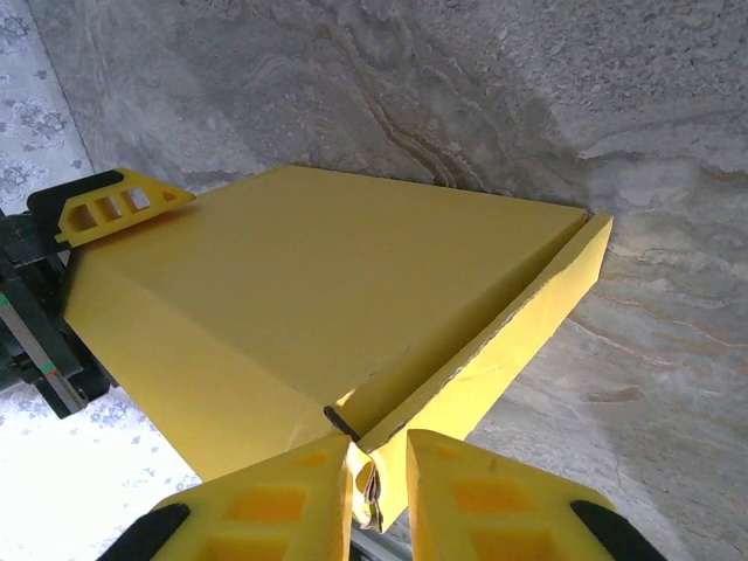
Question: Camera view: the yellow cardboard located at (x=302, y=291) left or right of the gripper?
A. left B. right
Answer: A. left

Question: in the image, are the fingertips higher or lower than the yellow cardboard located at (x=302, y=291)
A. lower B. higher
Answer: A. lower

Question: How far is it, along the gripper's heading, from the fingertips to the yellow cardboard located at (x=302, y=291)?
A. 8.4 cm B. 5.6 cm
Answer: B. 5.6 cm

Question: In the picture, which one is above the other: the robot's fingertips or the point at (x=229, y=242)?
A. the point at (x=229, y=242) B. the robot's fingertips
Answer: A. the point at (x=229, y=242)

